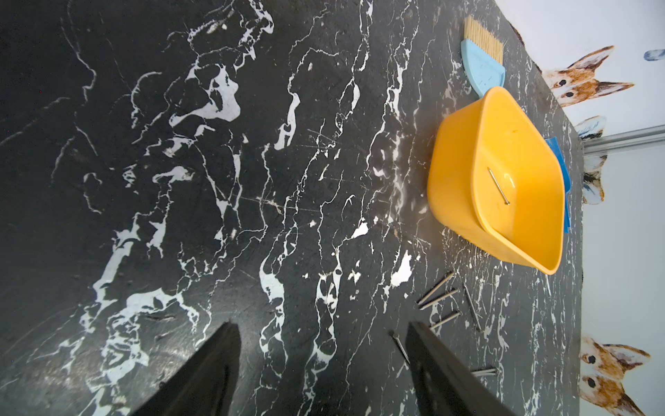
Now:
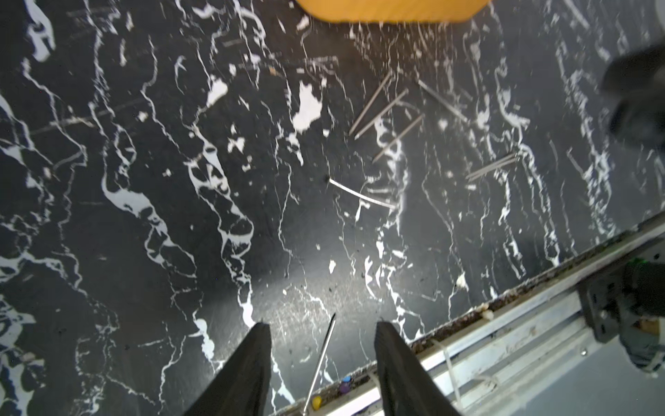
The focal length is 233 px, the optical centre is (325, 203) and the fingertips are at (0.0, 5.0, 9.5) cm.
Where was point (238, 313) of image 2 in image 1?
out of view
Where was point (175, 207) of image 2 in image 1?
[297, 307]
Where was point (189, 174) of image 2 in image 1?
[318, 285]
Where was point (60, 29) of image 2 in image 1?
[298, 136]
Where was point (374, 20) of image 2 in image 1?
[456, 231]
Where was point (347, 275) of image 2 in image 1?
out of view
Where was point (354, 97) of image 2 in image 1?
[429, 278]
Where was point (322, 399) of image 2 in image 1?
out of view
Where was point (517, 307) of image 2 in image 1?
out of view
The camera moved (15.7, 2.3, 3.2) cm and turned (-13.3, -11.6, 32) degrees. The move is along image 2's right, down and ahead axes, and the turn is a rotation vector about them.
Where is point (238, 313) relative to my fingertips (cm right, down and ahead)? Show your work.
Match in image 1: out of view, so can't triangulate
Estimated depth ≈ 17.6 cm
Right of the camera ≈ -6.6 cm
Down from the camera ≈ 7.8 cm
Offset = (right, down, depth) - fingertips = (-6.6, 7.8, 17.6) - (0.0, 5.0, 9.5) = (-6.6, 2.8, 8.1) cm
Between the fingers? no
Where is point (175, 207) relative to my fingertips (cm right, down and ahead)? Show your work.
Match in image 1: (297, 307)
Lens distortion: small
Corrected for the turn = (297, 307) rotated by (13.3, 11.6, -32) degrees = (384, 237)
Disparity in x = 384 - 175 = 209 px
Pixels from centre = 384 - 325 = 59 px
Depth = (focal length × move right - pixels from centre × move ahead) / disparity = (233 × 15.7 - 59 × 3.2) / 209 = (3658.1 - 188.8) / 209 = 3469.3 / 209 = 16.6 cm
Right of the camera = (x - centre x) × depth / focal length = (175 - 325) × 16.6 / 233 = -10.7 cm
Down from the camera = (y - centre y) × depth / focal length = (207 - 203) × 16.6 / 233 = 0.3 cm
Offset = (right, down, depth) - fingertips = (-10.7, 0.3, 16.6) - (0.0, 5.0, 9.5) = (-10.7, -4.7, 7.1) cm
Between the fingers? no
